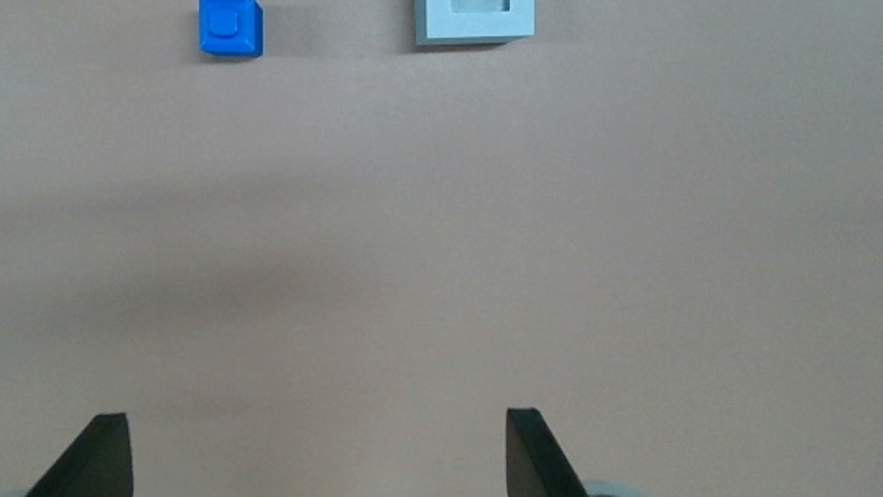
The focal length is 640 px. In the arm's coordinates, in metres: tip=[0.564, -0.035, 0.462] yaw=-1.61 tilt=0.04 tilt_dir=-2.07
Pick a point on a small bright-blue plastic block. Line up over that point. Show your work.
Small bright-blue plastic block: at (229, 23)
Going straight down, the gripper lands at: (341, 174)
Error right in the image ≈ -0.085 m
Error up in the image ≈ 0.137 m
Image right, in the arm's axes = (cos(yaw), sin(yaw)) = (cos(-1.61), sin(-1.61)) = (-0.039, -0.999)
Image up, in the arm's axes = (-sin(yaw), cos(yaw)) = (0.999, -0.039)
Move = error right × image right + error up × image up = -0.085 × (-0.039, -0.999) + 0.137 × (0.999, -0.039) = (0.140, 0.080) m
New position = tip + move = (0.564, -0.035) + (0.140, 0.080) = (0.704, 0.045) m
Distance to move = √(0.140² + 0.080²) = 0.161 m
Lined up before the move (within 0.02 m)? 0.161 ≥ 0.02, so no
